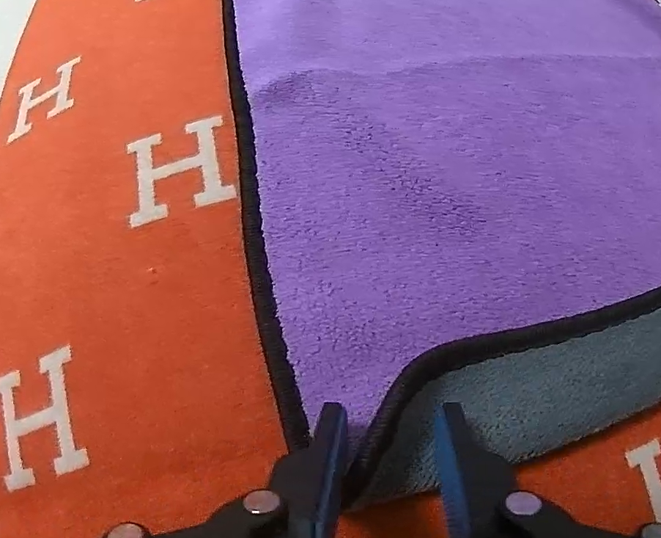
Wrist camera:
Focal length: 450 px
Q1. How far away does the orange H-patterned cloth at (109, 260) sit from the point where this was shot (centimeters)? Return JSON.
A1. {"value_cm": 16.5}

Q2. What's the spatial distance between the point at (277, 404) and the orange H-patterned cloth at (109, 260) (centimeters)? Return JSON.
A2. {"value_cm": 8.9}

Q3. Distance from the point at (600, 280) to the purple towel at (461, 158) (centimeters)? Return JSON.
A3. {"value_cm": 7.2}

